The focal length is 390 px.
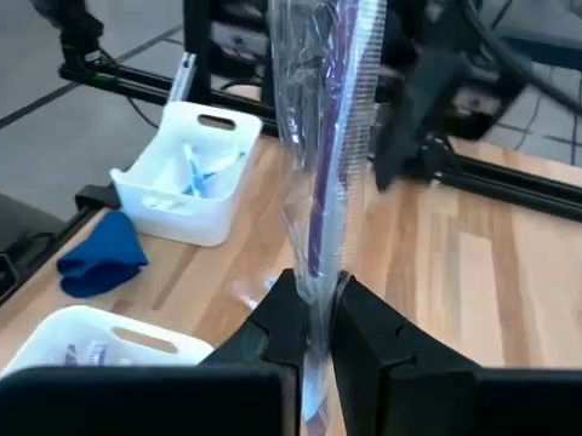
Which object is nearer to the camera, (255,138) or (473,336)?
(473,336)

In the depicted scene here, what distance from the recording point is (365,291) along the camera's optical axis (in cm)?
8.9

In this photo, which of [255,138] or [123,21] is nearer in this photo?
[255,138]

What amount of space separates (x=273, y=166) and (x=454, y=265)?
29.2 centimetres

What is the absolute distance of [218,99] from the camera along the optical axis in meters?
0.693

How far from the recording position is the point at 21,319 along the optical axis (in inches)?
14.43

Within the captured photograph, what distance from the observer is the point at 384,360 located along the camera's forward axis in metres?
0.061

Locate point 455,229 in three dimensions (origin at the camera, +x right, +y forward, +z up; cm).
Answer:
(23.0, 55.9, -1.6)

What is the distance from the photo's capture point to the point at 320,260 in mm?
93

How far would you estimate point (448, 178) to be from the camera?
0.626 meters

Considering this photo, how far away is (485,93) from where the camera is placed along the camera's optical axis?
0.765 feet

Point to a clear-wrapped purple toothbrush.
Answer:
(330,158)

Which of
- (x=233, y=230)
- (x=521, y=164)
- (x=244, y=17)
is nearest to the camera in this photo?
(x=233, y=230)

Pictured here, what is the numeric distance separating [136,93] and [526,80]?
657 mm

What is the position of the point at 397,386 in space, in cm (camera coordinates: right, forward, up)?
(1.5, 5.6, -2.4)

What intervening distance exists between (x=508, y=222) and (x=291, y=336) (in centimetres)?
61.2

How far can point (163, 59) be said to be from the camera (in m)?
2.731
